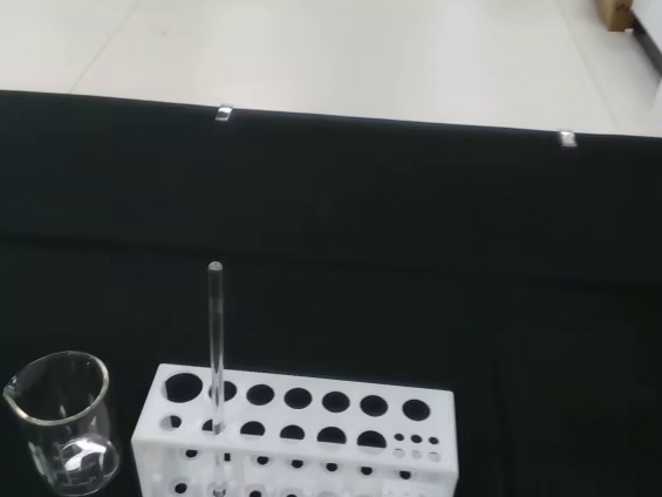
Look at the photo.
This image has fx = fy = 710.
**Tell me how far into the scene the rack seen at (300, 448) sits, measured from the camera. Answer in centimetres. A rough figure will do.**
50 cm.

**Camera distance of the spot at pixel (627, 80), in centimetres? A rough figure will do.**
Looks like 301 cm.

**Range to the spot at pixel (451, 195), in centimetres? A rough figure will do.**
About 91 cm.

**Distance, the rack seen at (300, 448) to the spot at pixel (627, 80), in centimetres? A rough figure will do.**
I'd say 293 cm.

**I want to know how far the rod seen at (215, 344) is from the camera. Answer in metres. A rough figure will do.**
About 0.45 m from the camera.

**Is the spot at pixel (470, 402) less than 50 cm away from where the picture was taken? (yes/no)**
no

